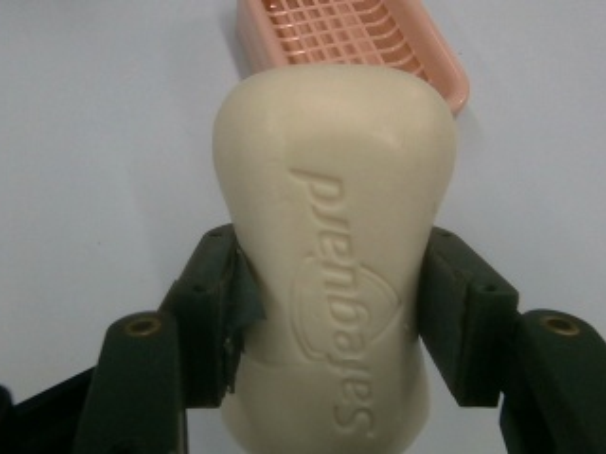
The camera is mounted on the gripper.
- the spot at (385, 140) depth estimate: 7.4 centimeters
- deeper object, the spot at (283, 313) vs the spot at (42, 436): the spot at (283, 313)
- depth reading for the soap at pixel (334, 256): 7.8 centimeters
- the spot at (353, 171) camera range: 7.5 centimeters
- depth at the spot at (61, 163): 18.6 centimeters
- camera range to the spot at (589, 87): 24.1 centimeters
